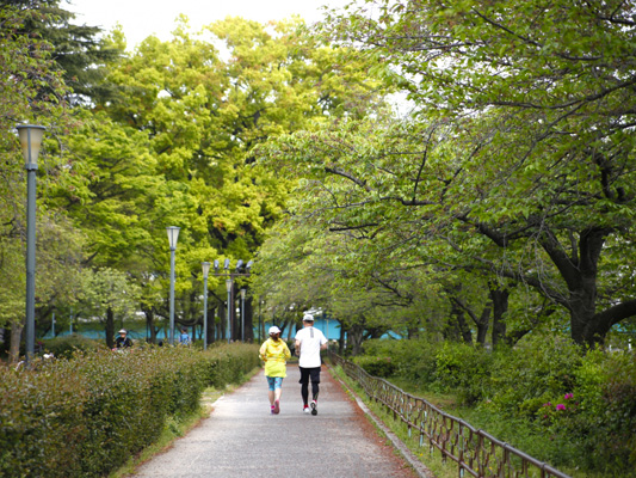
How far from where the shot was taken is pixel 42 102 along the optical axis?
14.1 m

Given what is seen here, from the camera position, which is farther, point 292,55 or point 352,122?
point 292,55

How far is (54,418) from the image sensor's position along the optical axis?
19.6 feet

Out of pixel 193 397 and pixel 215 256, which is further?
pixel 215 256

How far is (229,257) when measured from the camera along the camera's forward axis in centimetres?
3826

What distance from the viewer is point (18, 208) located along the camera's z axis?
15.5 m

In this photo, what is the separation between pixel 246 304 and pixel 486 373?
30.6m

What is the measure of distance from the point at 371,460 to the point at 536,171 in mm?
3936

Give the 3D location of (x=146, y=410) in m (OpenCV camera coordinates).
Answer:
(-2.08, 2.08, 9.41)

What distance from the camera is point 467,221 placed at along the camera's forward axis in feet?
38.5

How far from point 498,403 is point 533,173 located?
413 centimetres

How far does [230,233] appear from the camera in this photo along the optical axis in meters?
39.3

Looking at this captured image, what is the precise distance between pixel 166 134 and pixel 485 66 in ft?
93.0

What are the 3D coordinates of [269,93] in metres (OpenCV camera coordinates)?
(-2.37, -7.03, 37.60)

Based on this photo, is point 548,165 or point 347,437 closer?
point 548,165

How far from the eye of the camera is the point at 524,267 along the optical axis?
15701 mm

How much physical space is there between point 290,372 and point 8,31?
1064 inches

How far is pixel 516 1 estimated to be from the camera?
748 centimetres

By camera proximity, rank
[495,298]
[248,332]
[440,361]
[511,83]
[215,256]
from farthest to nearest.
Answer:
1. [248,332]
2. [215,256]
3. [495,298]
4. [440,361]
5. [511,83]

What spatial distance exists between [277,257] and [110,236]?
843cm

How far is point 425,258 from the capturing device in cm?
1480

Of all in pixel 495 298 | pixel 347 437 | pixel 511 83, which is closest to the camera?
pixel 511 83

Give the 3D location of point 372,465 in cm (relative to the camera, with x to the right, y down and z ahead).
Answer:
(64, 262, 898)
